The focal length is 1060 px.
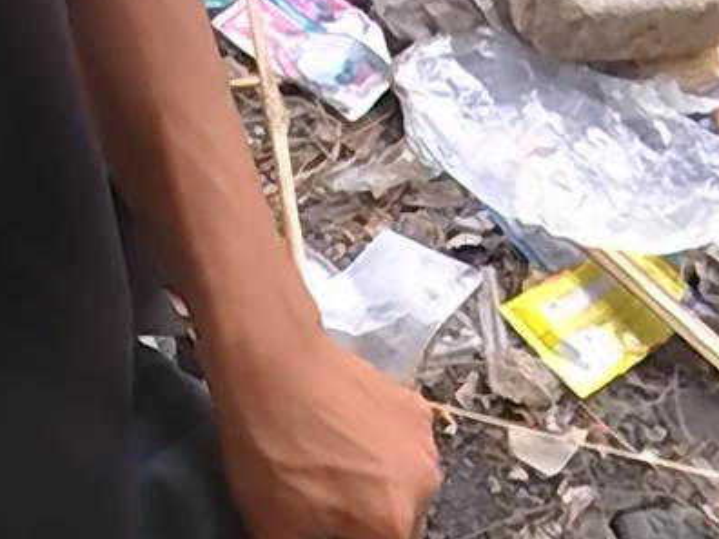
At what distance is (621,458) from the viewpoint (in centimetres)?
82.3

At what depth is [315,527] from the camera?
0.424 m

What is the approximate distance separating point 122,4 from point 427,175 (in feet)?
1.672

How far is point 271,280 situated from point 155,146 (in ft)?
0.240

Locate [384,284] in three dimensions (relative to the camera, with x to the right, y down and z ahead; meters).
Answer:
(0.020, 0.012, 0.860)

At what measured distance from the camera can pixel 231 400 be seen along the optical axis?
0.435 meters

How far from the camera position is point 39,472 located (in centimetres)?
37.2

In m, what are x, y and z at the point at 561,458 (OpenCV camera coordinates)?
(0.158, 0.148, 0.822)

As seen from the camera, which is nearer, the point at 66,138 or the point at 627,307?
the point at 66,138

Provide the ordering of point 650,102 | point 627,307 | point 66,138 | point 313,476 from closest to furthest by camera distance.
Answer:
point 66,138 → point 313,476 → point 627,307 → point 650,102

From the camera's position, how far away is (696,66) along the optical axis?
99.5cm

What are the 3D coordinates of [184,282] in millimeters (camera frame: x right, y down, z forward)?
(-73, 5, 443)

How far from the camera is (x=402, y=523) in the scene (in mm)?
416

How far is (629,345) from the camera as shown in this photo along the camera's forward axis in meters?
0.871

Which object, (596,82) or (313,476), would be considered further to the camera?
(596,82)

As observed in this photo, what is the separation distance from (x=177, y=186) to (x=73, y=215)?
0.264ft

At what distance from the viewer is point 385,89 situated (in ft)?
3.154

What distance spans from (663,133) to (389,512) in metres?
0.644

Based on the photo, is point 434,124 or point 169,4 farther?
point 434,124

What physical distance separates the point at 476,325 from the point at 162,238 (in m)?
0.465

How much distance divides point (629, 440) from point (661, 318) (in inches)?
4.30

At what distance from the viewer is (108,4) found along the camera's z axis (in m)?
0.442

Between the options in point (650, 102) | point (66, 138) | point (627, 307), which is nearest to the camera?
point (66, 138)
